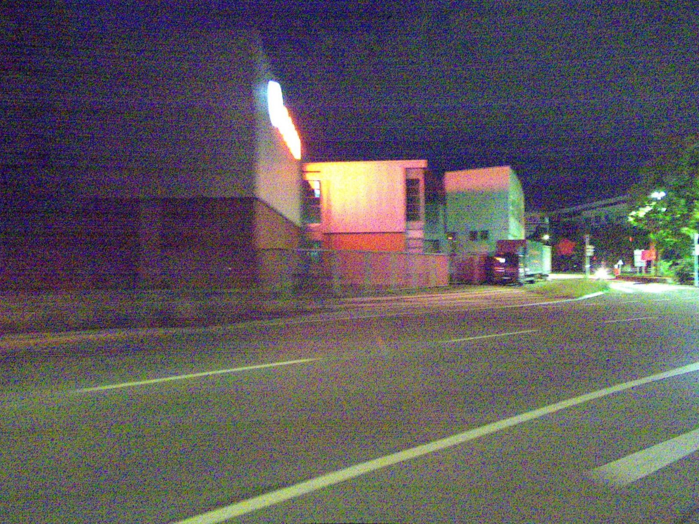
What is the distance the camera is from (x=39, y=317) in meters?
8.52

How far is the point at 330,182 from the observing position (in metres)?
34.2

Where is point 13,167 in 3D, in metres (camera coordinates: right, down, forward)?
(-10.67, -2.89, 13.81)

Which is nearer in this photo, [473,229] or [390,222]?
[390,222]

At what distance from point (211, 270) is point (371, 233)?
17.1 meters

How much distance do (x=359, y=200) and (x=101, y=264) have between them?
64.1 feet

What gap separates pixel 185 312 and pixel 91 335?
210 centimetres

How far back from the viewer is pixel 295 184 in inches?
1271

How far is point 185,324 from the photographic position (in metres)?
9.13

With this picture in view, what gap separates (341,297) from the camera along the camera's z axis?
59.0ft

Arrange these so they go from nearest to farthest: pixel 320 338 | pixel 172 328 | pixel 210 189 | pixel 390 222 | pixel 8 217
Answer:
pixel 320 338
pixel 172 328
pixel 8 217
pixel 210 189
pixel 390 222

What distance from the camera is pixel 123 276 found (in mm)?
15666

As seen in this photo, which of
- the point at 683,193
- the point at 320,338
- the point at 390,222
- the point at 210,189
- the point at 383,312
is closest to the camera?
the point at 320,338

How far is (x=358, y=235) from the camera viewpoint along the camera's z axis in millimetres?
34173

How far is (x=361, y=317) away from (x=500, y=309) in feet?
15.7

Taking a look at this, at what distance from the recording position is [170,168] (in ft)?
63.4

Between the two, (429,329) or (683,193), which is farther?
(683,193)

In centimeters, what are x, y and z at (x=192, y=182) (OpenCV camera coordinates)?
(-699, -340, 1925)

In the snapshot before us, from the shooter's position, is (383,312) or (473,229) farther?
(473,229)

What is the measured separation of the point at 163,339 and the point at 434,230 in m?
41.9

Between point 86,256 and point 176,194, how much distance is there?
4.86 metres

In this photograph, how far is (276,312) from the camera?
11.2 m

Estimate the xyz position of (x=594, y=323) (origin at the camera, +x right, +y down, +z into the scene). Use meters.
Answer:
(6.01, 1.45, 10.45)
